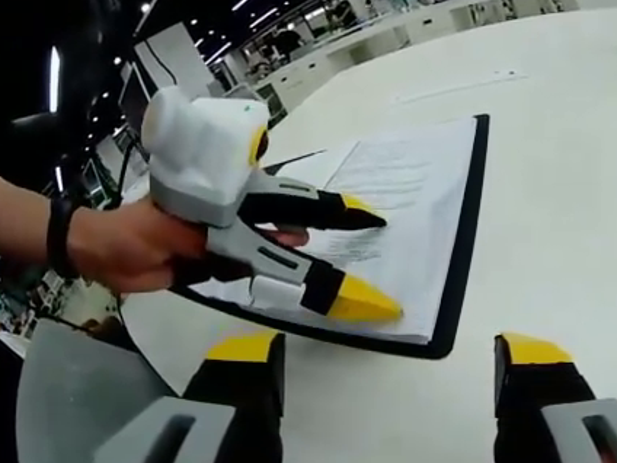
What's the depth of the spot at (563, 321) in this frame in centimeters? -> It's 13.0 centimetres away.
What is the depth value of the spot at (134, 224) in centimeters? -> Roughly 19.0 centimetres from the viewpoint.
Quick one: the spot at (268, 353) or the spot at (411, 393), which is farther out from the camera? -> I think the spot at (411, 393).
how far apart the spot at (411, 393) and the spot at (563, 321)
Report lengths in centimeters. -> Roughly 10.4 centimetres.
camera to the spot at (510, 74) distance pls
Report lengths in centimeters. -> Around 38.2 centimetres.
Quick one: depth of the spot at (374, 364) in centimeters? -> Around 19.4 centimetres.
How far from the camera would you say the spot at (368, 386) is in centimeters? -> Depth: 18.5 centimetres.
